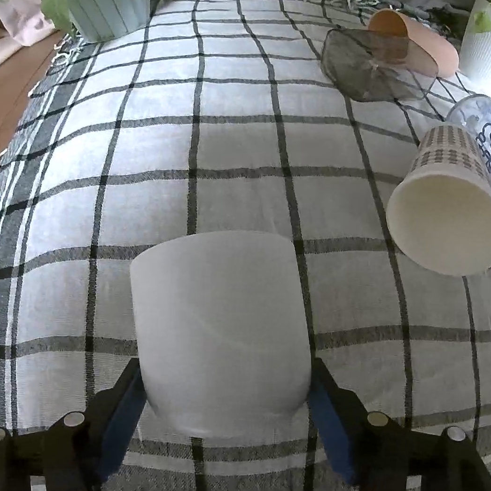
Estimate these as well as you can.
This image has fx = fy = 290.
Query: Quick one: depth of the frosted white cup seen at (219, 306) (inches)?
Result: approximately 3.5 in
Query: Width of the frosted white cup seen at (219, 306) please. Report lengths in inches.
Result: approximately 2.4 in
